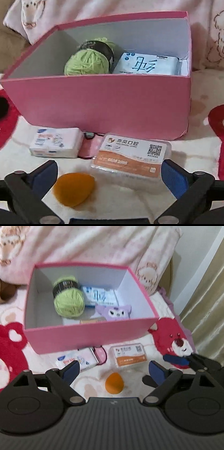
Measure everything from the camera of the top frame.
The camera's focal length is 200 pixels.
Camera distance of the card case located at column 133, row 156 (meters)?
0.223 m.

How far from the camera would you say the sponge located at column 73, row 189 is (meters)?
0.209 m.

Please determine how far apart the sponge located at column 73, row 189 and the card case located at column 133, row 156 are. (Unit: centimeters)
7.6 cm.

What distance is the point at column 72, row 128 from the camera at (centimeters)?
29.1 cm.

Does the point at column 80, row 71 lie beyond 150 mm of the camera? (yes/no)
Yes.

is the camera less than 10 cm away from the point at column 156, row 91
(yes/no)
No.

